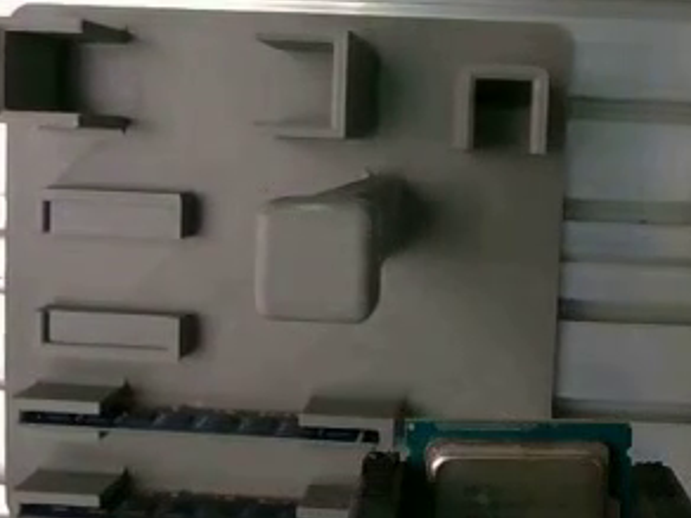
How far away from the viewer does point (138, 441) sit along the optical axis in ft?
1.290

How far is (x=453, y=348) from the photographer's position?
36.8 cm

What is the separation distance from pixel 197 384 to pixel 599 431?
25.2 cm

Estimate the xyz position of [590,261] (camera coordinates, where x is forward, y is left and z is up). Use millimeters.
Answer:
(360, -96, -1)

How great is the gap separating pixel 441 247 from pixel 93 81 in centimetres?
15.0

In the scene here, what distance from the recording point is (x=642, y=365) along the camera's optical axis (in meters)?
0.361

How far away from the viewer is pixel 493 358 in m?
0.366

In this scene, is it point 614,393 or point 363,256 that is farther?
point 614,393

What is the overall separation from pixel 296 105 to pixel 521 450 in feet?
0.767

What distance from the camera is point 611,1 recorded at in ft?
1.131

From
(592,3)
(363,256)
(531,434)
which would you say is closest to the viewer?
(531,434)

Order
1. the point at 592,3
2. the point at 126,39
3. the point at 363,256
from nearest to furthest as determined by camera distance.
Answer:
the point at 363,256
the point at 592,3
the point at 126,39

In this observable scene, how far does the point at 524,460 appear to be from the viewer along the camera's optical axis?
0.501 feet

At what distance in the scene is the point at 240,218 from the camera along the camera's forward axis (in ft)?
1.226

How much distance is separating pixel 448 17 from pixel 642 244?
0.382 feet

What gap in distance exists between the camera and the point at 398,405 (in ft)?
1.210

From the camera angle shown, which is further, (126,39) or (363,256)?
(126,39)

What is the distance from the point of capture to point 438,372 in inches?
14.56

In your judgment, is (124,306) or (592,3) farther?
(124,306)

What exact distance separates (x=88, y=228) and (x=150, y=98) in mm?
55

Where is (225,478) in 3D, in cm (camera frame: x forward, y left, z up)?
(39.0, 4.6, -8.7)

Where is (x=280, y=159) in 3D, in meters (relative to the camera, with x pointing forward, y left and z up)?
(0.368, 0.024, 0.039)

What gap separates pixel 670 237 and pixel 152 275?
0.667 ft
